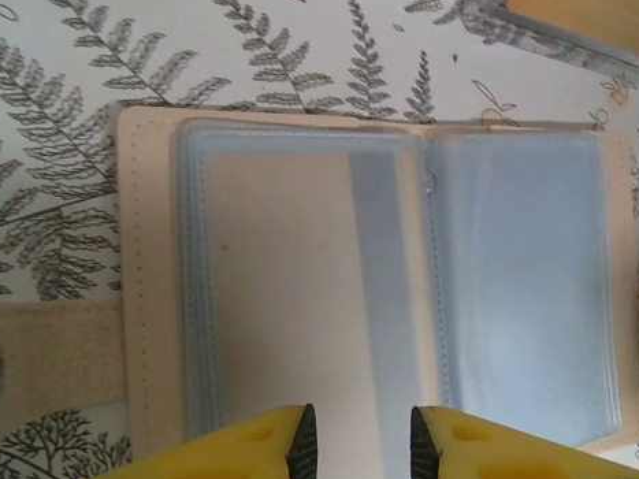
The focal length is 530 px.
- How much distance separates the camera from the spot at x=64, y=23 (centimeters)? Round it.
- 12 cm
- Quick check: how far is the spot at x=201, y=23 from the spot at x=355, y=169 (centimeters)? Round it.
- 5 cm
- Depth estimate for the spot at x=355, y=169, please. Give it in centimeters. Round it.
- 14 cm
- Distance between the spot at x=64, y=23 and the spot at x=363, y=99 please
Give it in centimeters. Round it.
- 7 cm
